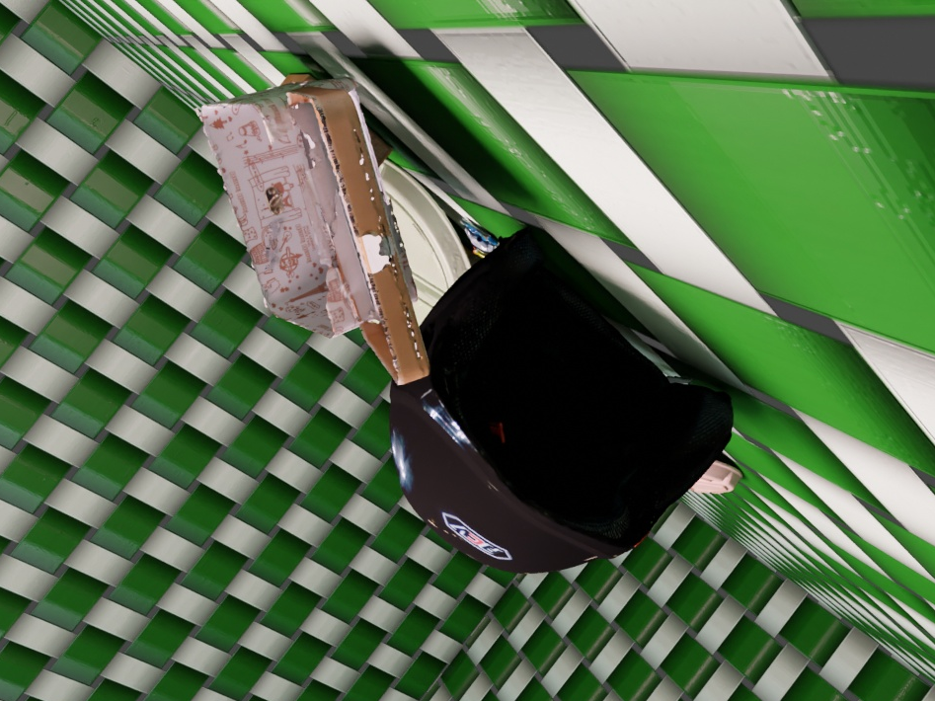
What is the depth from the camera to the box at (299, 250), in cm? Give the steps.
Opposite edges: (289, 82), (399, 385)
Real size across the line of sight: about 22.4 cm
Apparent size = sqrt((399 - 289)^2 + (385 - 82)^2) = 322 px
Focal length: about 910 px
Depth = focal length * real size / apparent size = 910 * 22.4 / 322 = 63.3 cm
